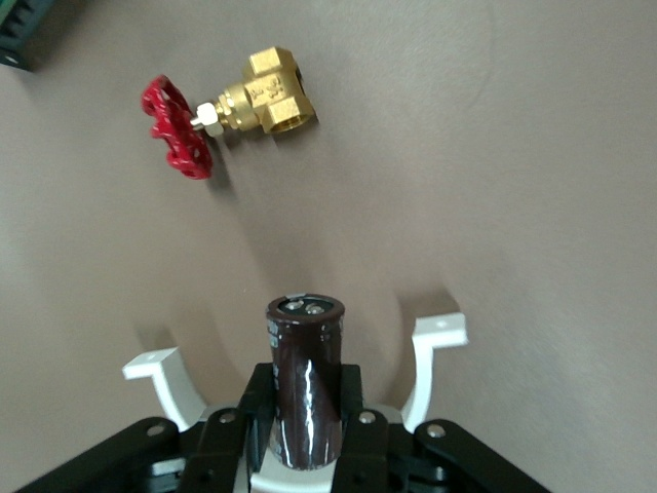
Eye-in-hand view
Is point [536, 136] more remote from the camera than the dark brown upright capacitor located at [306, 339]? True or false?
True

In the actual world, the dark brown upright capacitor located at [306, 339] is how far from the brass valve located at [231, 108]? Tell me briefly.
Somewhere around 0.121 m.

How far is point [602, 128] away from point [309, 328]? Tell me briefly.
They're about 0.163 m apart.

How far off is the brass valve located at [231, 108] from whoever took this picture? Tell me briefly.
About 0.193 m from the camera.

Between point [377, 311] and point [309, 328], which is nearer the lens? Tell me briefly.
That's point [309, 328].

Point [95, 454] — depth? Tell me briefly.
Point [95, 454] sits about 0.099 m away.

depth from camera for point [453, 80]
Tell me briefly.
0.192 m from the camera.

i need the depth for point [602, 128]
Tell me briefly.
The depth is 0.183 m.

